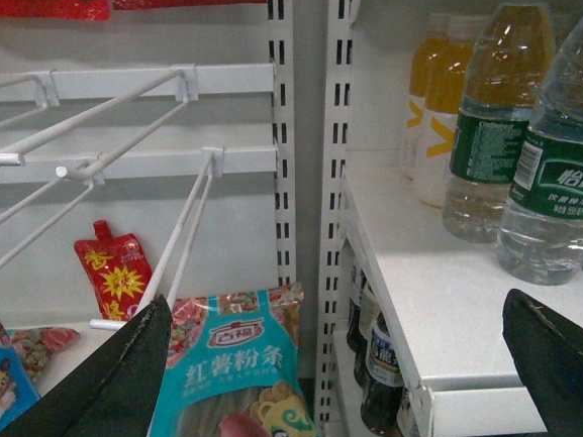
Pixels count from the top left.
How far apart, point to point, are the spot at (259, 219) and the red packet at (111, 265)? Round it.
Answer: ~21 centimetres
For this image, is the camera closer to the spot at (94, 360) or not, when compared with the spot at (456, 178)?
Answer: yes
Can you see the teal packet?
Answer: yes
